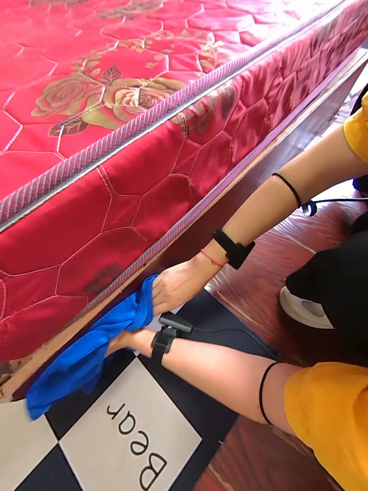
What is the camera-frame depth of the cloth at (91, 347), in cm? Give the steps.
Edges: (27, 415), (152, 301)
Real size across the line of sight ≈ 30.0 cm
Apparent size = sqrt((152 - 27)^2 + (415 - 301)^2) = 169 px
Focal length ≈ 190 px
Distance from the camera = focal length * real size / apparent size = 190 * 30.0 / 169 = 33.7 cm
